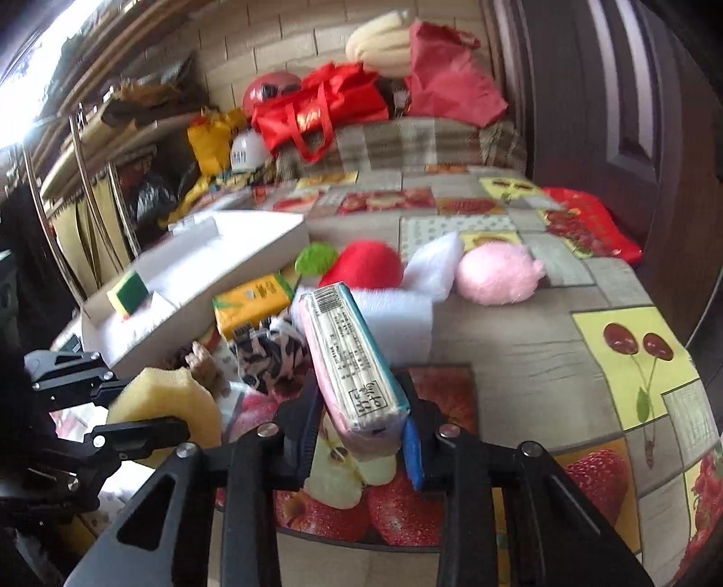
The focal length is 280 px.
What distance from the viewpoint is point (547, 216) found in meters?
0.333

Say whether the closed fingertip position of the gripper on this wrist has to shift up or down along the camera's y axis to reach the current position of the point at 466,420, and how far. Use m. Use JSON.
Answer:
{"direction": "down", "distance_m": 0.031}

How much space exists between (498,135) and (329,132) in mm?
445

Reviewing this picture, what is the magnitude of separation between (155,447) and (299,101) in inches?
34.34

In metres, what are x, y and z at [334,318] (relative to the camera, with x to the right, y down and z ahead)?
(-0.010, 0.005, 0.119)

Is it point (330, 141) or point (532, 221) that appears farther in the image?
point (330, 141)

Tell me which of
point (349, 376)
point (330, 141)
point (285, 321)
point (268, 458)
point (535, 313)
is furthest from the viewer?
point (330, 141)

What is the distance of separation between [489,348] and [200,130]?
1.107 metres

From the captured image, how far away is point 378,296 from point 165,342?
0.646 feet

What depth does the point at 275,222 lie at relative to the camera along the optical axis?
0.355 metres

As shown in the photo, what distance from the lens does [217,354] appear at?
222 mm

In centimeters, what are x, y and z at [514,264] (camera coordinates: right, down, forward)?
(12.4, -3.3, 19.5)

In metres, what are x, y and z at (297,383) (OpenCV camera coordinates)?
(-0.042, 0.054, 0.186)

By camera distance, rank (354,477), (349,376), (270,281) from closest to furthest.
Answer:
(349,376) < (354,477) < (270,281)

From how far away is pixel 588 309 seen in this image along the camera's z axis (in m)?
0.188

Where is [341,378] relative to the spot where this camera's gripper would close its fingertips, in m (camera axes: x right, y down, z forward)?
(-0.007, -0.011, -0.032)

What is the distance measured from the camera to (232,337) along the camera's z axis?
21.1 cm

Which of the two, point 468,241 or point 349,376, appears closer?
point 349,376

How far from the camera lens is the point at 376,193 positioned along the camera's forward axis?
49.2 cm

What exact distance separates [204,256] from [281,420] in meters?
0.396

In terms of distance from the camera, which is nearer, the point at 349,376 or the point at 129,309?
the point at 349,376

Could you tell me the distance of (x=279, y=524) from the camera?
112 millimetres

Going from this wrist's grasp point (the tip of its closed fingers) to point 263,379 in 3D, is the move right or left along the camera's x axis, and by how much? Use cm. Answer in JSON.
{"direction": "left", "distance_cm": 6.2}

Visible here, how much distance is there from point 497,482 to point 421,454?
2.6 centimetres

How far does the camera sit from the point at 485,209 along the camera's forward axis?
374mm

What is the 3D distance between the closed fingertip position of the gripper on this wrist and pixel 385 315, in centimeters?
4.6

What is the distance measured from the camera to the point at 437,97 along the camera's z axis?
55.1 centimetres
